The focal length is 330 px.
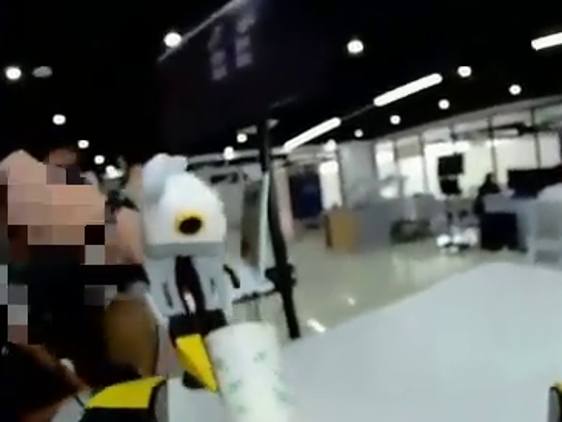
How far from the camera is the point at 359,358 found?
599mm

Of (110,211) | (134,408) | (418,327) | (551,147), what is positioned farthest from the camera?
(551,147)

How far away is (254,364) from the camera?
0.763 ft

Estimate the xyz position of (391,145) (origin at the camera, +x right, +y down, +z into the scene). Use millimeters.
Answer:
(1880, -1169, 5374)

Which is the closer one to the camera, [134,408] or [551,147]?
[134,408]

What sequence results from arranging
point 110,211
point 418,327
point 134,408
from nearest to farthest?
point 134,408 → point 110,211 → point 418,327

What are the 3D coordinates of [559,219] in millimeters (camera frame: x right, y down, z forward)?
(1788, 9, 1561)

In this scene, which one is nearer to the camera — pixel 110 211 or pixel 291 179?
pixel 110 211

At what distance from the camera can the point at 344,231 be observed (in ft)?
18.123

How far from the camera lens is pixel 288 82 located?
26.55 inches

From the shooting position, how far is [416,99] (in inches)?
205.43

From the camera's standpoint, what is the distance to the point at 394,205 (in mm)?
5400

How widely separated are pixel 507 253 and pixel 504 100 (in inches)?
109.20

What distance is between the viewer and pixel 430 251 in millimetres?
4745

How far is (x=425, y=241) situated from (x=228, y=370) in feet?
18.482

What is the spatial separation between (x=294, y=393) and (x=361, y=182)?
5289 millimetres

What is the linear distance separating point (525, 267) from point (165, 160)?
46.07 inches

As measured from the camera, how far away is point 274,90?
69.6 centimetres

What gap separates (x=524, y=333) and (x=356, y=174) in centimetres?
520.7

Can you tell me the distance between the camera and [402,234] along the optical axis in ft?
17.630

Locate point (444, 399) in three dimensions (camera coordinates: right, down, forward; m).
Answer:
(0.239, 0.291, 0.394)

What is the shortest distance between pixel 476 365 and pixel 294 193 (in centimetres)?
547.9

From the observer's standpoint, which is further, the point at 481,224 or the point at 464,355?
the point at 481,224
